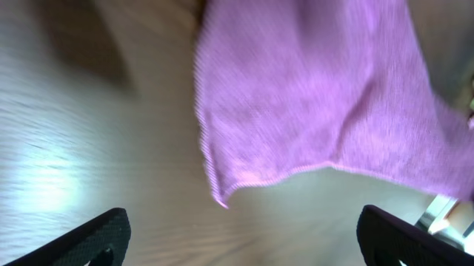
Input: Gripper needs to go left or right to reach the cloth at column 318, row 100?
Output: Right
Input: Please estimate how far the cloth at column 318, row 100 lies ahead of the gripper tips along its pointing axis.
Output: Around 12.4 cm
